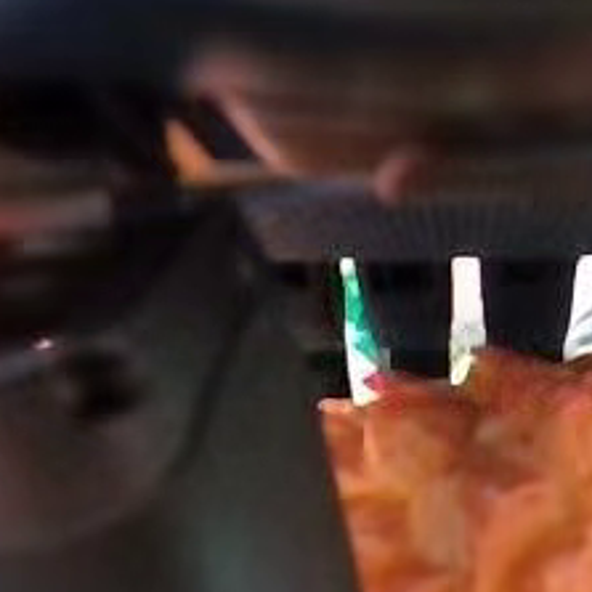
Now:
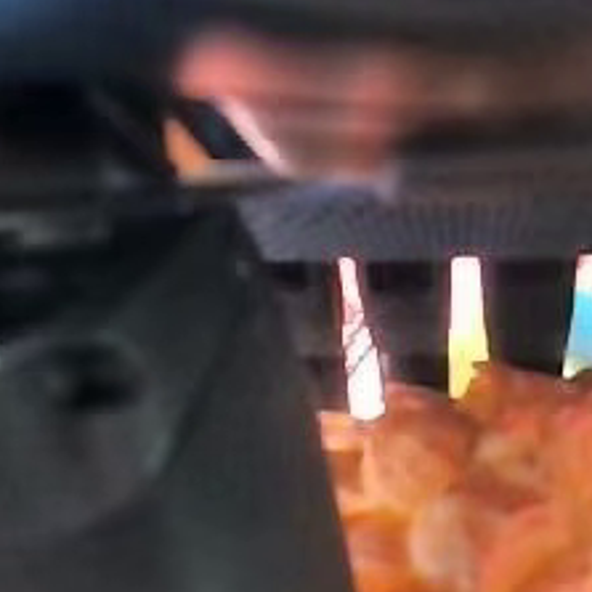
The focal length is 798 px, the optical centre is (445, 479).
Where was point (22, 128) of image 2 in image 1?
on the gripper
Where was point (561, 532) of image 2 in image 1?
moved
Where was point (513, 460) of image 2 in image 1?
moved
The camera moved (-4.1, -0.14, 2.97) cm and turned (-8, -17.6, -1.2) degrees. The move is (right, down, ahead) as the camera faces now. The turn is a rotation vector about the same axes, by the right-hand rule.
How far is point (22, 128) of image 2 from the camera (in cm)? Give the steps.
In image 1: it moves with the camera, so can't triangulate
Estimated depth ≈ 4.8 cm
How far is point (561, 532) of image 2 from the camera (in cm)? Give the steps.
In image 1: it moved, so can't triangulate
Estimated depth ≈ 8.5 cm
